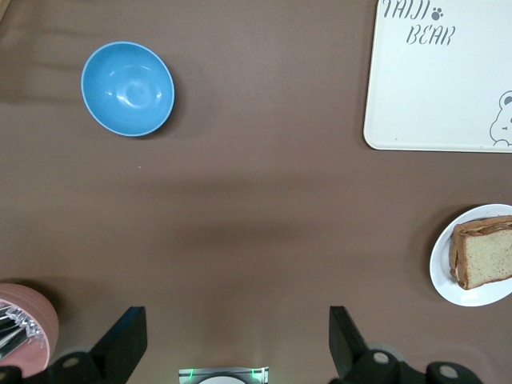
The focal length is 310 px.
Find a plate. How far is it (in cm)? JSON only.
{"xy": [491, 292], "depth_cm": 64.7}
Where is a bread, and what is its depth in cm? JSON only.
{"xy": [481, 250], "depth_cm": 56.9}
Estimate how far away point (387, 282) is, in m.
0.638
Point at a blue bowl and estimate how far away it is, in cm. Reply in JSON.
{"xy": [126, 82], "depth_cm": 48.6}
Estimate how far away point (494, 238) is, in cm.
56.5
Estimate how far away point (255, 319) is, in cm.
63.5
